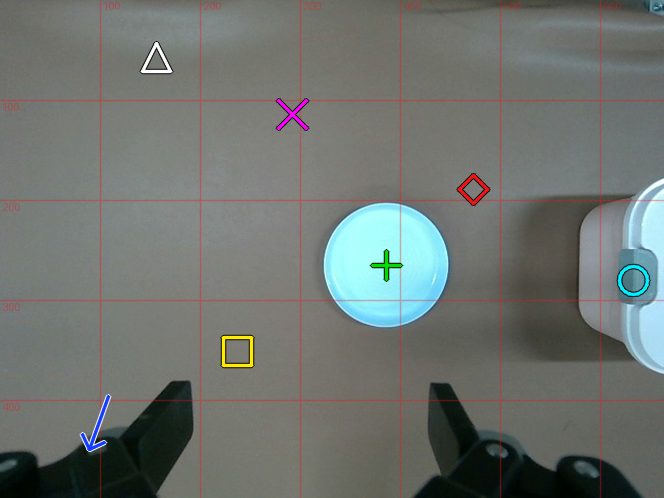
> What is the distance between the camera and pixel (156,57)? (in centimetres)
60.4
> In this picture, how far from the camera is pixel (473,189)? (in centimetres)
61.6
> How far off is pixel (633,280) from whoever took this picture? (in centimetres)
46.4
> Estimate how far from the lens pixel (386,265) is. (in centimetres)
61.4
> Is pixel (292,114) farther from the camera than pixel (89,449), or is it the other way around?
pixel (292,114)
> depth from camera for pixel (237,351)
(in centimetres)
62.1
